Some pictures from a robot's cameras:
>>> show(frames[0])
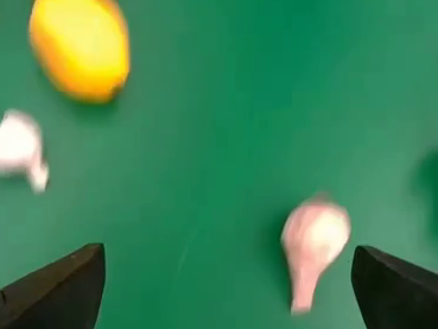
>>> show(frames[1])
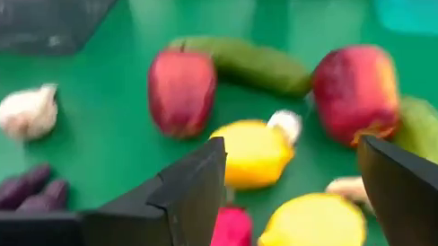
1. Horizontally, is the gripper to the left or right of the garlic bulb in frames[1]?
right
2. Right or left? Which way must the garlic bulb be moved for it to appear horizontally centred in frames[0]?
left
